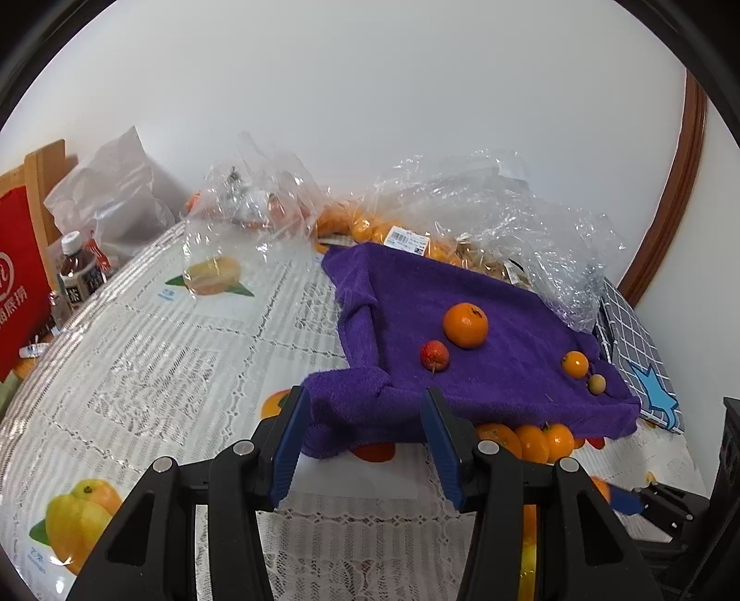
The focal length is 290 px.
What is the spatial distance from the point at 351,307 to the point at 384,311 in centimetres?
7.3

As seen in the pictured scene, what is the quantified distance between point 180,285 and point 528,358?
360mm

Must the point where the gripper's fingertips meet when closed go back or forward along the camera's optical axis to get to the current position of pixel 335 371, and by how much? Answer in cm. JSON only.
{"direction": "forward", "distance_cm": 2.1}

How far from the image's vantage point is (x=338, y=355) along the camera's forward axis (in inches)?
8.37

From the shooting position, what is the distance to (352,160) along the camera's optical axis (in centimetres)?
40.7

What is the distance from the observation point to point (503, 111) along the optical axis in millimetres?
336

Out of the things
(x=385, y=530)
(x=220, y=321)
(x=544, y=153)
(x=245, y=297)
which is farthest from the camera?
(x=544, y=153)

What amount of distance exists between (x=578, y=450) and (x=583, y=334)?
0.19 meters

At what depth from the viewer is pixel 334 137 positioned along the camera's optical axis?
38.2 centimetres

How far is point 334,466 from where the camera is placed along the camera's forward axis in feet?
0.46

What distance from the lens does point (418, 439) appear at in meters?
0.17

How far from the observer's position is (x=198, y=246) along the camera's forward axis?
22.6 cm

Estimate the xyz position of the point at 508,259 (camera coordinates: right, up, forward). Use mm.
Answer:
(215, 92, 383)

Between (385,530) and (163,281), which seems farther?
(163,281)

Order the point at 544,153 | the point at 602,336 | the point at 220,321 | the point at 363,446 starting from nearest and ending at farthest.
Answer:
the point at 363,446 < the point at 220,321 < the point at 602,336 < the point at 544,153

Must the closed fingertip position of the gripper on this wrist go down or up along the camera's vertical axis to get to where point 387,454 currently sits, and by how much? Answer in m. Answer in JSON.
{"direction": "down", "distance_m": 0.045}

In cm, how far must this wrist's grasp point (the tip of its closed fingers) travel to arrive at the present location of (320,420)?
2.9

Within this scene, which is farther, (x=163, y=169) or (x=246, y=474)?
(x=163, y=169)

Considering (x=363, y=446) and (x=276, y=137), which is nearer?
(x=363, y=446)

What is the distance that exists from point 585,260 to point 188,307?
19.98 inches

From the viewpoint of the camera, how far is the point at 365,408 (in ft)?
0.46

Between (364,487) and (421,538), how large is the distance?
0.144 ft

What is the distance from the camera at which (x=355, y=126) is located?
14.61 inches

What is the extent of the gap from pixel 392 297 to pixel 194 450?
0.750ft

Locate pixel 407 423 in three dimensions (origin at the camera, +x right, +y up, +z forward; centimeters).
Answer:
(2.3, -5.7, 15.1)

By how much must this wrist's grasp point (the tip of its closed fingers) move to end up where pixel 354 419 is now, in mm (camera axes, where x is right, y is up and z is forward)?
(-6, -16, 9)

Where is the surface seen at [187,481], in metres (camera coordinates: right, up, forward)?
(-0.052, -0.047, 0.061)
